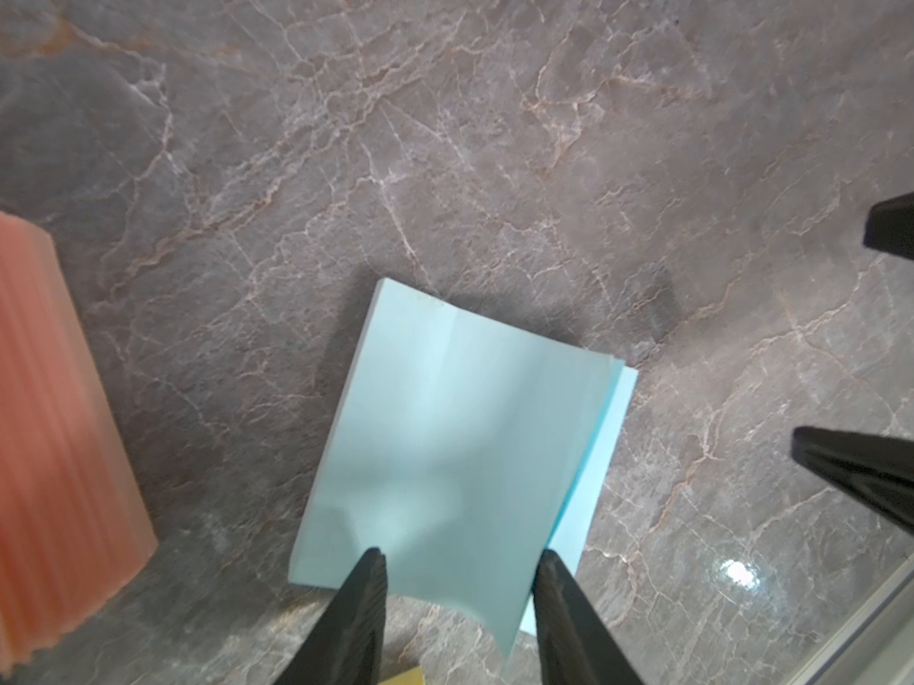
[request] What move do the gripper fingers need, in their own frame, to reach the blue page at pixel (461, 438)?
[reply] 0.1 in to the right; 0.6 in up; 1.1 in forward
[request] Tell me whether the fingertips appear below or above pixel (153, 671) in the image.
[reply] above
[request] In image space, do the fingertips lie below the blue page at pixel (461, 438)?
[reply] yes
